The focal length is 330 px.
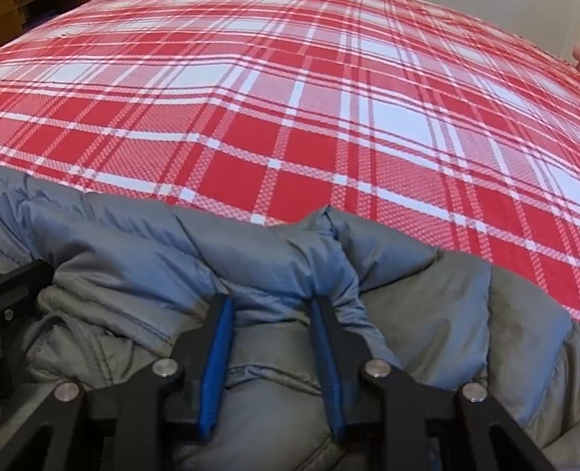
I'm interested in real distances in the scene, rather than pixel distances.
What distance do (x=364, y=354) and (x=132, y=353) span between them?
0.230 feet

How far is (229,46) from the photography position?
0.955ft

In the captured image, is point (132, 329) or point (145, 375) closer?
point (145, 375)

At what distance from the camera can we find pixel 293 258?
111mm

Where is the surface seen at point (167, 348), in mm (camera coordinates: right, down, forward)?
(-37, 35, 93)

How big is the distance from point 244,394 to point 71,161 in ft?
0.586

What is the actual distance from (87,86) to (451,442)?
1.103 feet

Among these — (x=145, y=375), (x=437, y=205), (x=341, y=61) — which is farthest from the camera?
(x=341, y=61)

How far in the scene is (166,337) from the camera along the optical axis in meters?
0.095

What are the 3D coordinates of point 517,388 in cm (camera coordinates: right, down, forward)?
(7.9, 5.2, 8.3)

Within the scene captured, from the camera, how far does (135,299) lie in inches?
4.02

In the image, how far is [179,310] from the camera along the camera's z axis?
0.105m

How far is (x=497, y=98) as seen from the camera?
294 millimetres

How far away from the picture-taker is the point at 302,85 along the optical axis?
0.244 m

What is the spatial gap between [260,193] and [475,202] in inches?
5.05

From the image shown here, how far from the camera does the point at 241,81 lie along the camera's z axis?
239 millimetres

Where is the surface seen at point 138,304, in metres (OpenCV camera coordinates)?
(-0.050, 0.024, 0.101)

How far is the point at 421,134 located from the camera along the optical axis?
0.216 meters

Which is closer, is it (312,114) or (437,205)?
(437,205)

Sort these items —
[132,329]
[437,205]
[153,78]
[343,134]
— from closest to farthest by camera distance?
[132,329] → [437,205] → [343,134] → [153,78]

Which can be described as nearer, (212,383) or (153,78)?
(212,383)

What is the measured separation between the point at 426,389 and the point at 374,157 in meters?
0.147

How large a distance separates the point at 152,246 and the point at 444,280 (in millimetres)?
109
